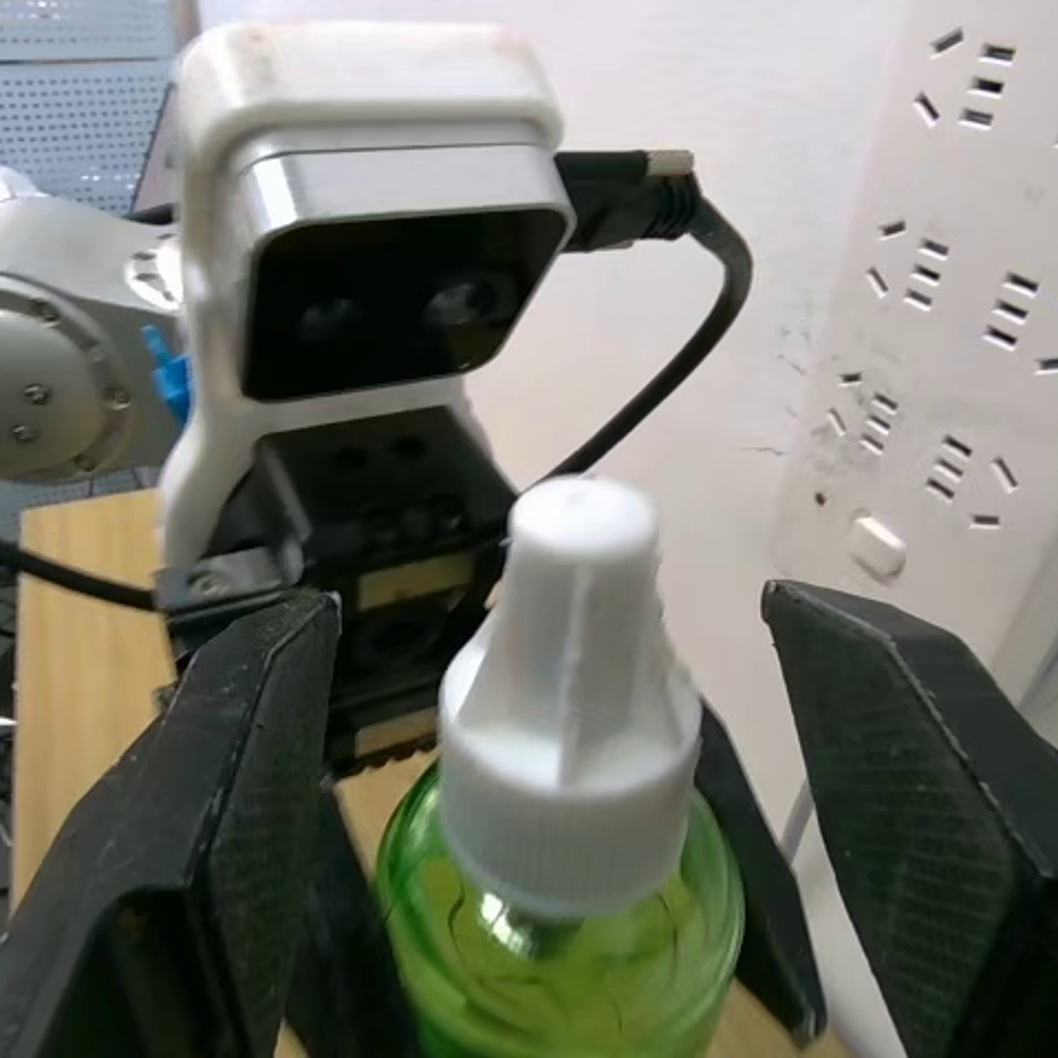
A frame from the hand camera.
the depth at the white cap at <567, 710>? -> 3.2 inches
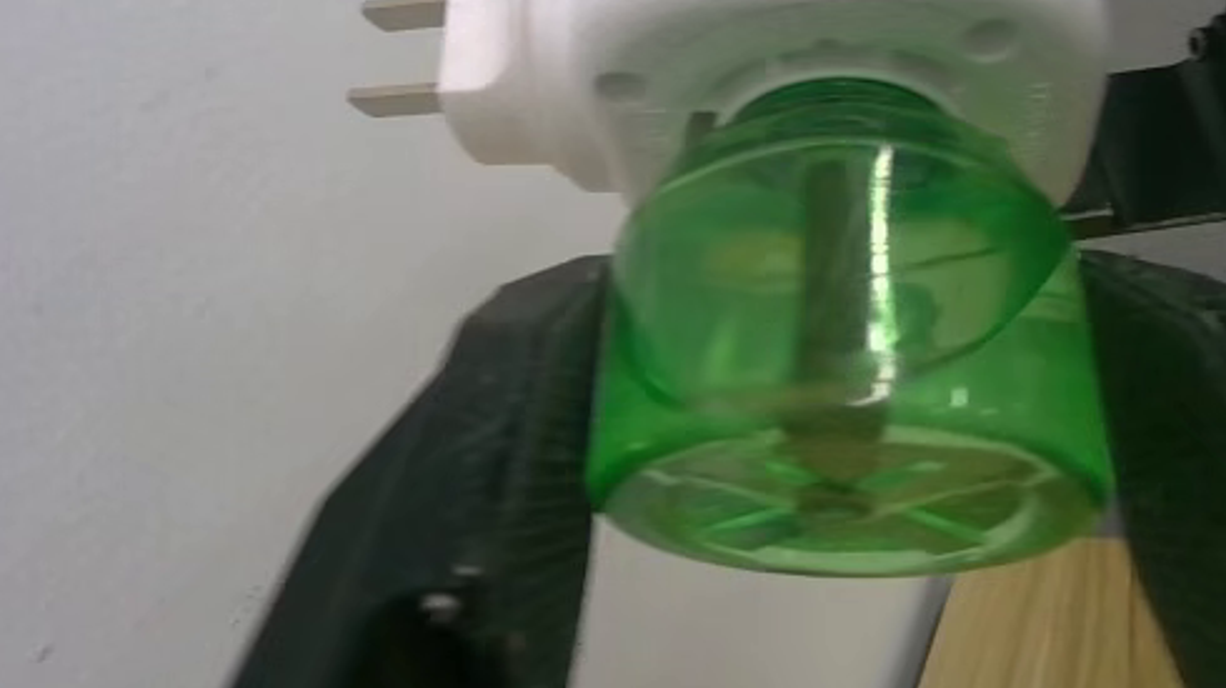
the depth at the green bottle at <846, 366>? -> 2.7 inches
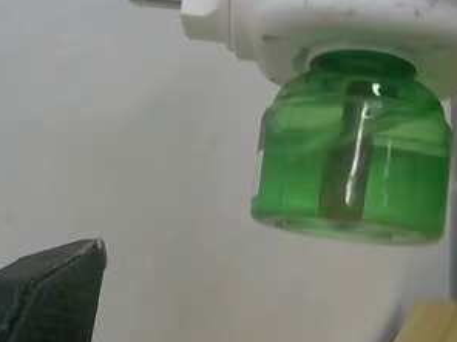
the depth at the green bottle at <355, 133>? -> 4.5 inches
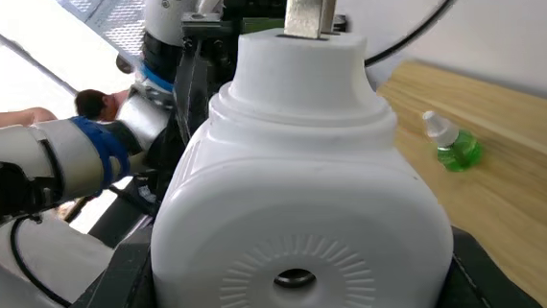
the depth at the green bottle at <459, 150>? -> 16.6 inches
